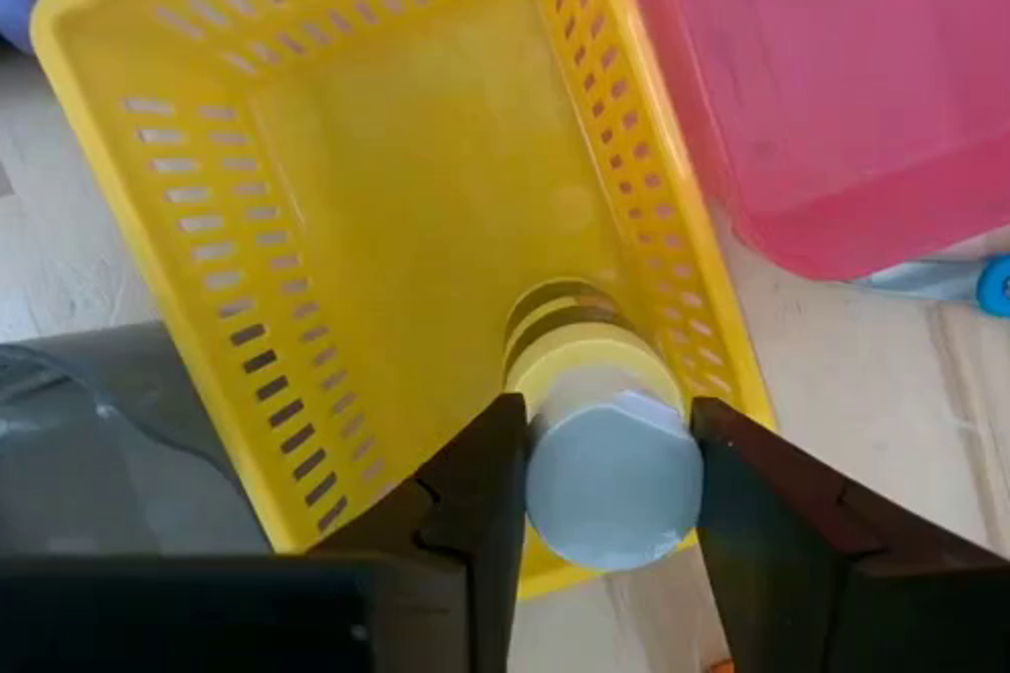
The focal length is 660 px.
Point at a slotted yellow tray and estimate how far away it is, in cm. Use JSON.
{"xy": [286, 187], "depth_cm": 18.8}
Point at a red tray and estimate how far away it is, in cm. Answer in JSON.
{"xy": [913, 86], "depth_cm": 17.9}
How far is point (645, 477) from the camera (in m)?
0.09
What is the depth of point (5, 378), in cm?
20.3
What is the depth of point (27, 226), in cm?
19.5
